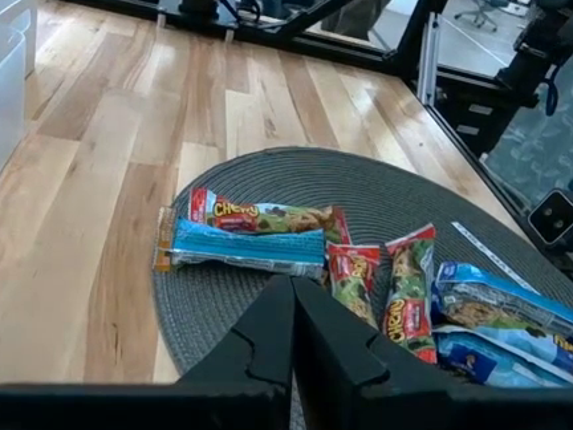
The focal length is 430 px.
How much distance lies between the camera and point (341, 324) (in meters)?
0.077

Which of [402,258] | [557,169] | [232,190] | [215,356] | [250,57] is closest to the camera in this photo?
[215,356]

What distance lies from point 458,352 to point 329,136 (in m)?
0.303

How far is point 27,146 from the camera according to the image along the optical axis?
343mm

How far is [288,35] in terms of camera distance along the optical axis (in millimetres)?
720

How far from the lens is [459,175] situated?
0.530 meters

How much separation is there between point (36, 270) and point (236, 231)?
0.130 metres

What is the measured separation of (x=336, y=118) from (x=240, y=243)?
31.9 cm

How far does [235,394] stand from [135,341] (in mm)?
225

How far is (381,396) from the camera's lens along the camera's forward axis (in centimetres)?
5.4

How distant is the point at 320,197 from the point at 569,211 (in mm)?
240

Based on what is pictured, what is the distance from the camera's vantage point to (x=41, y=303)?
23.7 centimetres

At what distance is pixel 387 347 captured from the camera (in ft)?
0.226

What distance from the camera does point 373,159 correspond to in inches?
19.57

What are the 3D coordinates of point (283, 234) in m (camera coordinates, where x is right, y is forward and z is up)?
(-0.003, 0.313, -0.014)

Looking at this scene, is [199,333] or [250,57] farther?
[250,57]

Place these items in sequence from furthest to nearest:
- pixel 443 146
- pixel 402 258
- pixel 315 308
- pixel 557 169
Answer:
pixel 557 169, pixel 443 146, pixel 402 258, pixel 315 308

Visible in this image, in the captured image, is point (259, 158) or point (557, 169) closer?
point (259, 158)

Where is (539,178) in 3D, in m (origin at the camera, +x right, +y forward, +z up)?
(1.380, 2.440, 0.199)

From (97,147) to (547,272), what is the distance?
424 millimetres

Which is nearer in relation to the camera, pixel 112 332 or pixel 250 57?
pixel 112 332

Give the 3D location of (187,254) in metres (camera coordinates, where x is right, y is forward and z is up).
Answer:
(-0.064, 0.274, -0.025)

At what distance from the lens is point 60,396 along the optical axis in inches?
1.25
